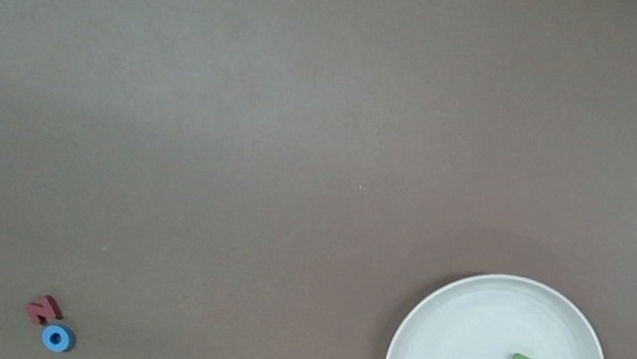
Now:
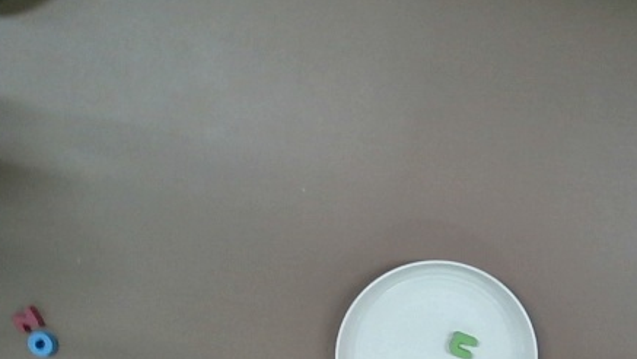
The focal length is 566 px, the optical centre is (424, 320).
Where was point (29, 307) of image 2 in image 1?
[46, 296]
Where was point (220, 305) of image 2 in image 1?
[258, 308]
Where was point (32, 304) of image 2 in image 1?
[49, 293]
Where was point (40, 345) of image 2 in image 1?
[55, 339]
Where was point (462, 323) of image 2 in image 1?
[524, 344]
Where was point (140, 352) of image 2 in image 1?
[165, 354]
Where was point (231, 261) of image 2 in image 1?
[273, 261]
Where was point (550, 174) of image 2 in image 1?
[632, 187]
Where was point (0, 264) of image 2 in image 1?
[17, 248]
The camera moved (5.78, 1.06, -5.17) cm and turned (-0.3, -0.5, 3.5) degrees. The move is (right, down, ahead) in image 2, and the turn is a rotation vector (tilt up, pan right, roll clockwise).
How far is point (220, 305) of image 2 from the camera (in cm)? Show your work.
Same point in image 1: (258, 308)
Lens distortion: small
With the camera's turn undone = (258, 308) rotated by (0.3, 0.5, -3.5) degrees = (263, 315)
Shift in x = 263 - 220 = 43 px
Pixels from centre = 263 - 424 = -161 px
Depth = (focal length · move right - pixels from centre · move ahead) / shift = (566 · 5.78 - (-161) · (-5.17)) / 43 = (3271.48 - 832.37) / 43 = 2439.11 / 43 = 56.7 cm
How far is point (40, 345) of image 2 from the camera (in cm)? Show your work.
Same point in image 1: (55, 339)
Lens distortion: small
With the camera's turn undone = (55, 339) rotated by (0.3, 0.5, -3.5) degrees = (64, 358)
Shift in x = 64 - 40 = 24 px
Pixels from centre = 64 - 424 = -360 px
Depth = (focal length · move right - pixels from centre · move ahead) / shift = (566 · 5.78 - (-360) · (-5.17)) / 24 = (3271.48 - 1861.2) / 24 = 1410.28 / 24 = 58.8 cm
